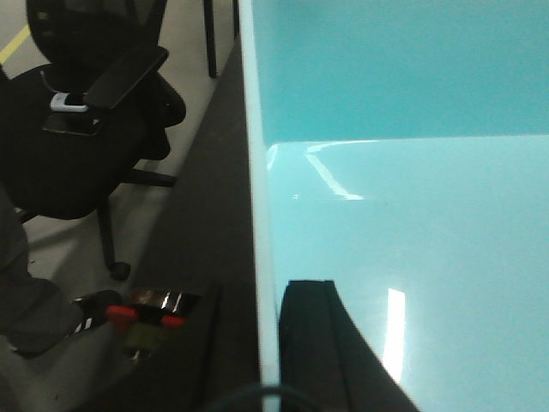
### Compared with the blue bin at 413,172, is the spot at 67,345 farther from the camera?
Yep

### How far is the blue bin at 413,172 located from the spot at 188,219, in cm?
It's about 35.9 centimetres.

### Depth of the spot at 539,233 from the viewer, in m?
About 0.211 metres.

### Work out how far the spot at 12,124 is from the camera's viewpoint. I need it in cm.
I'd estimate 112.0 centimetres.

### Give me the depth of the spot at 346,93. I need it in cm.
Maybe 21.8 centimetres.

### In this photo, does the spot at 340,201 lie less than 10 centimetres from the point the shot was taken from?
Nope

